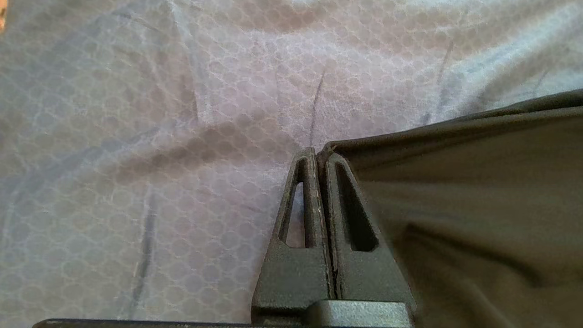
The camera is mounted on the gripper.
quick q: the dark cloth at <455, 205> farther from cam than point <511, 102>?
No
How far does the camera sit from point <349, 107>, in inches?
6.1in
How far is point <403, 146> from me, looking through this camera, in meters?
0.143m
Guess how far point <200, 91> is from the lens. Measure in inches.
5.8in
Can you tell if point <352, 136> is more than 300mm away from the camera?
No
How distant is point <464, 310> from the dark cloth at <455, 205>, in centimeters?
4.6cm
